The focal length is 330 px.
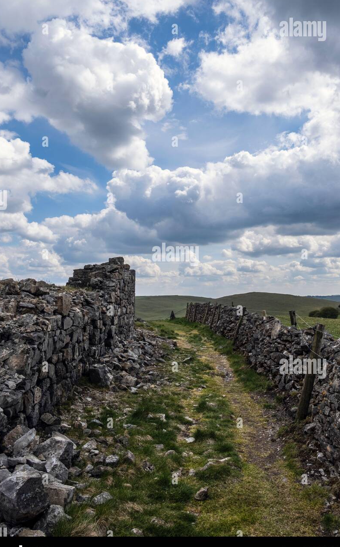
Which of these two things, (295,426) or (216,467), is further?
(295,426)

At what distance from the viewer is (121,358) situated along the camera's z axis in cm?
1728

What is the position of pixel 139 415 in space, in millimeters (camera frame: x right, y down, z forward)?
(-1048, 4936, 11323)

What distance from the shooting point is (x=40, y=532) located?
4.95m

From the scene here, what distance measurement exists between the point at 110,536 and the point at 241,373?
1322 centimetres

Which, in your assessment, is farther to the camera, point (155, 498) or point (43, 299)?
point (43, 299)

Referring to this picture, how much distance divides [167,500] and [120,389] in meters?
7.26

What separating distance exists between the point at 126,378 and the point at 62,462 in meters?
7.47

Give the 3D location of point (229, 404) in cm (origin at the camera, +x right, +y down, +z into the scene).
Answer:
(244, 543, 1337)

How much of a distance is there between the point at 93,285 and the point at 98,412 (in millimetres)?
10372

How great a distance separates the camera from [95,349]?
1547 centimetres

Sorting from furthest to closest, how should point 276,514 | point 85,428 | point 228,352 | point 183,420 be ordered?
point 228,352
point 183,420
point 85,428
point 276,514

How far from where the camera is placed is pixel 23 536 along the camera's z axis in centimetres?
490

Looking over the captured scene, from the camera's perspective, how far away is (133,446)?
29.8ft

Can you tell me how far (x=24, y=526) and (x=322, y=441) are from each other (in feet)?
23.6

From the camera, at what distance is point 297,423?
33.5ft

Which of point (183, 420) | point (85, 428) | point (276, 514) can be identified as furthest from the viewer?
point (183, 420)

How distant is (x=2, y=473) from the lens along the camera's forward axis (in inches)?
241

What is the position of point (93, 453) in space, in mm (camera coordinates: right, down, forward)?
(-1911, 4545, 8222)

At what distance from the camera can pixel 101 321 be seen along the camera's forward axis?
16.8 meters

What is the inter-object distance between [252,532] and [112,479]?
310 cm

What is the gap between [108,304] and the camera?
18878 millimetres

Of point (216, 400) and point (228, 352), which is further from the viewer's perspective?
point (228, 352)
